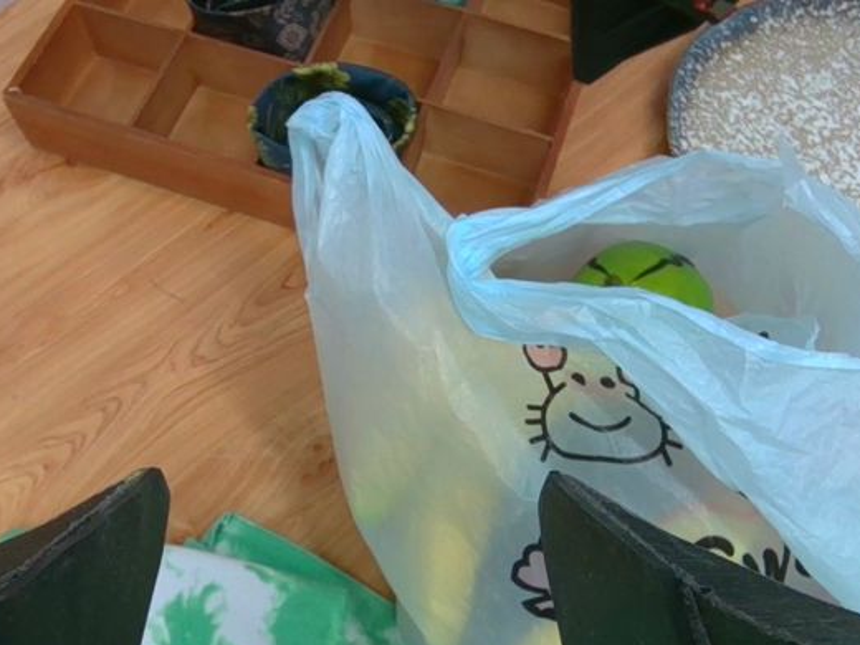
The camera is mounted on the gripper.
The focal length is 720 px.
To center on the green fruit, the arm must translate right.
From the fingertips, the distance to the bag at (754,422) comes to 5.8in.
